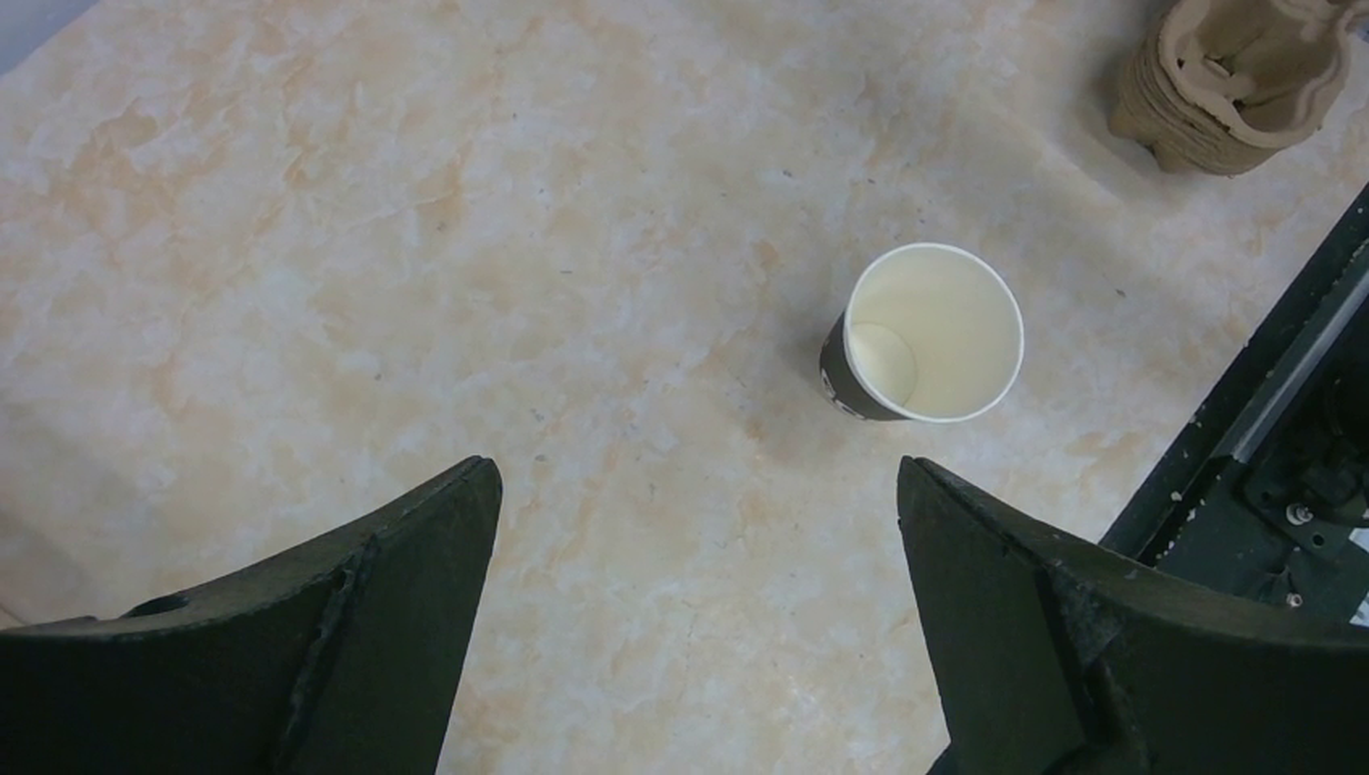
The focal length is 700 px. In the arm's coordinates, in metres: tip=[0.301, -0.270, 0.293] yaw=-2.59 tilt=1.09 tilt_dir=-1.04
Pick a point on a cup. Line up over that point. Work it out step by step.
Cup: at (919, 362)
Going straight down, the gripper lands at: (674, 518)
Gap right in the picture ≈ 0.152 m
Gap up in the picture ≈ 0.096 m
Picture right, in the arm's axes = (cos(yaw), sin(yaw)) = (cos(-2.59), sin(-2.59)) = (-0.852, -0.524)
Picture up, in the arm's axes = (-sin(yaw), cos(yaw)) = (0.524, -0.852)
Move = gap right * picture right + gap up * picture up = 0.152 * (-0.852, -0.524) + 0.096 * (0.524, -0.852) = (-0.079, -0.161) m
Target = tip + move = (0.301, -0.270) + (-0.079, -0.161) = (0.222, -0.431) m
Distance to move = sqrt((-0.079)^2 + (-0.161)^2) = 0.179 m
Lined up before the move (within 0.02 m)? 0.179 >= 0.02, so no
